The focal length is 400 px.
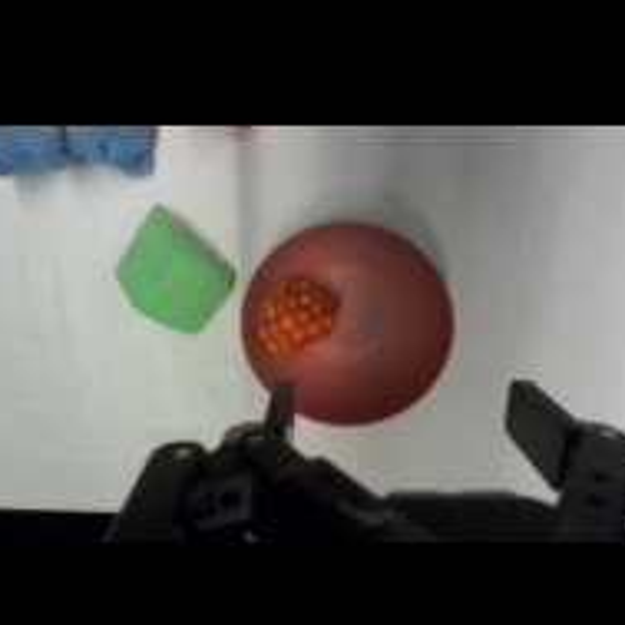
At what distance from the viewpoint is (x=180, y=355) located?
41.7cm

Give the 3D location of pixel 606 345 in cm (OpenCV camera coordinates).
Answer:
(27.2, 3.0, 35.5)

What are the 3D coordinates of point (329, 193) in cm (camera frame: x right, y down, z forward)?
(1.5, -10.6, 36.4)

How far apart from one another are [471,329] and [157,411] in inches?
13.23

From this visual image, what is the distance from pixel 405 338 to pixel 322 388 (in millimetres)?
90

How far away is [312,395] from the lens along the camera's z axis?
36.8 cm

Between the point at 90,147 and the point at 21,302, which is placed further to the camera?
the point at 21,302

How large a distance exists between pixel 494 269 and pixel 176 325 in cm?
29.7

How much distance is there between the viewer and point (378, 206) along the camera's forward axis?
360 millimetres

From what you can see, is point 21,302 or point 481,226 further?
point 21,302

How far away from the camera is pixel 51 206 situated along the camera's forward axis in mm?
402

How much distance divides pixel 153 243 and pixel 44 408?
0.25 metres

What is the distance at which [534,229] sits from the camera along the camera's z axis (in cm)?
34.6

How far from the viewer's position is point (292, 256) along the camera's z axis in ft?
1.12

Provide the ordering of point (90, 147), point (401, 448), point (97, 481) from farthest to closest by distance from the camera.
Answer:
point (97, 481)
point (401, 448)
point (90, 147)

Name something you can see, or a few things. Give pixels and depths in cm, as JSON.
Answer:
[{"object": "white table", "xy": [590, 246], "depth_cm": 34.2}, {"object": "blue cloth", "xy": [64, 147], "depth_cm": 33.7}, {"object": "pink bowl", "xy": [395, 348], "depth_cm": 37.0}, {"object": "red ball", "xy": [295, 315], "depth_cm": 33.0}, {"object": "green block", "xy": [173, 269], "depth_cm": 34.9}]

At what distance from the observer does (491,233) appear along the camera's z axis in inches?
13.82

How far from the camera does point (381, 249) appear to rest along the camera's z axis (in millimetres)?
337
